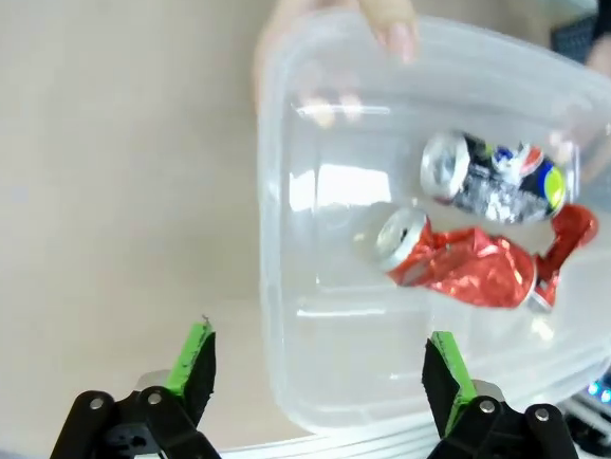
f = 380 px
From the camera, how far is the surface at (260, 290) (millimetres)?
382 millimetres, roughly.
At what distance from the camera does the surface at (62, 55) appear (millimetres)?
About 321 millimetres from the camera.
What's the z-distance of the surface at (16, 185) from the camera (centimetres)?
It's roughly 32.6 centimetres from the lens.
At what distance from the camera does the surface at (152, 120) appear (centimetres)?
It's about 35.4 centimetres away.
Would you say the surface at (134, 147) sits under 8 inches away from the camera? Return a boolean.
false
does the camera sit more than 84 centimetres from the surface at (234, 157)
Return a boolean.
false
